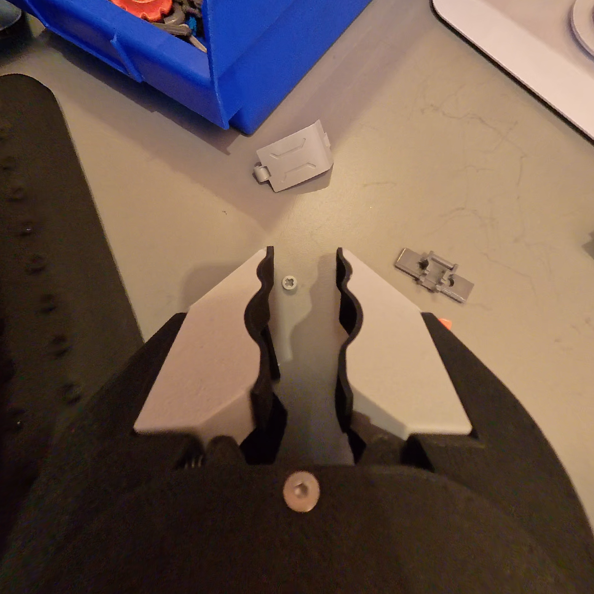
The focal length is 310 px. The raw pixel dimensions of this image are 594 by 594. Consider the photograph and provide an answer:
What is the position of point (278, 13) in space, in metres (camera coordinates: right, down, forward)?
(-0.008, -0.129, 0.133)

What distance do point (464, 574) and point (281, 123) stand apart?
205mm

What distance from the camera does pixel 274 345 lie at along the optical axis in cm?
15.3

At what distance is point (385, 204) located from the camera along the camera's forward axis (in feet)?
0.547

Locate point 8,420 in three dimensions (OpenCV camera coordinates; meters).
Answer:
(-0.118, 0.050, 0.133)

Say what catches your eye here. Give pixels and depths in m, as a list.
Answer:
- black mat [11, 231]: 0.154 m
- small dark grey connector [434, 274]: 0.153 m
- table [526, 368]: 0.142 m
- blue bin [276, 33]: 0.140 m
- grey ribbed panel [294, 162]: 0.161 m
- white base plate [513, 33]: 0.184 m

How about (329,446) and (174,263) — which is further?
(174,263)

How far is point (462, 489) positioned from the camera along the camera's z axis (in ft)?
0.168

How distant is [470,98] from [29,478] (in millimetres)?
291

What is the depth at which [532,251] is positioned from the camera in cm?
15.5

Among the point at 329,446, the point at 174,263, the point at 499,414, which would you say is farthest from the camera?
the point at 174,263

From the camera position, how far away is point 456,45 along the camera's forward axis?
0.189 metres

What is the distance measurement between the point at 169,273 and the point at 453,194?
0.529 feet

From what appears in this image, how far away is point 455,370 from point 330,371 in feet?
0.257

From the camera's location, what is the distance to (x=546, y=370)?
0.464 ft

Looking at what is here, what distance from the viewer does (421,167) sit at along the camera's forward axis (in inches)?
6.71

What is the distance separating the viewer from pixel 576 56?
176mm

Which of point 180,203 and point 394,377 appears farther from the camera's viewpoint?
point 180,203
